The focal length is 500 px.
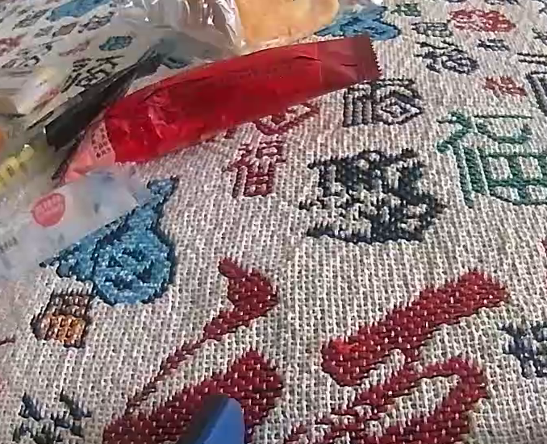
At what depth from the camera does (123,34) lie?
1.045 ft

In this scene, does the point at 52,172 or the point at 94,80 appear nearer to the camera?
the point at 52,172

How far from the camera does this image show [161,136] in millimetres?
190

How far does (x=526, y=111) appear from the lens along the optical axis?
196 mm

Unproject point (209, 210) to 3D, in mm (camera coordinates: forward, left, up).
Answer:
(176, 23, 4)

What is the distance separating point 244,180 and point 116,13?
25.8 centimetres

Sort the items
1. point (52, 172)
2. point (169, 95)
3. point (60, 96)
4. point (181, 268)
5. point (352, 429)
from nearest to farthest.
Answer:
point (352, 429), point (181, 268), point (169, 95), point (52, 172), point (60, 96)

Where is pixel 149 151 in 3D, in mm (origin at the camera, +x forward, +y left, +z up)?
(193, 50, 28)

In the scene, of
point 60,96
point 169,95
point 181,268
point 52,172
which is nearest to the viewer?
point 181,268

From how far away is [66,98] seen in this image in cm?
26.6

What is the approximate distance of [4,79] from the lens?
271 mm

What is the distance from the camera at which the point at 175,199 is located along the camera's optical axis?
7.24 inches

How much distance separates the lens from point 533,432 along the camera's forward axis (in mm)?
103

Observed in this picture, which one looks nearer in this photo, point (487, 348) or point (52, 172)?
point (487, 348)

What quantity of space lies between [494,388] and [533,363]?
1.4 cm

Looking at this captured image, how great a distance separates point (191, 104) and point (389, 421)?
0.132 metres

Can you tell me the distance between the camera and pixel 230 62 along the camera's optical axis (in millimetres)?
189

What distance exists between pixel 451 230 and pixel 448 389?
57mm

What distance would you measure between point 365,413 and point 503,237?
0.074 m

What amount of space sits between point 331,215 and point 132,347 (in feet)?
0.254

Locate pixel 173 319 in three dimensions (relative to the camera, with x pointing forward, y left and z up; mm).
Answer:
(146, 31, -28)

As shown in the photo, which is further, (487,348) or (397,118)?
(397,118)

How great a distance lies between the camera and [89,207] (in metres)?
0.177
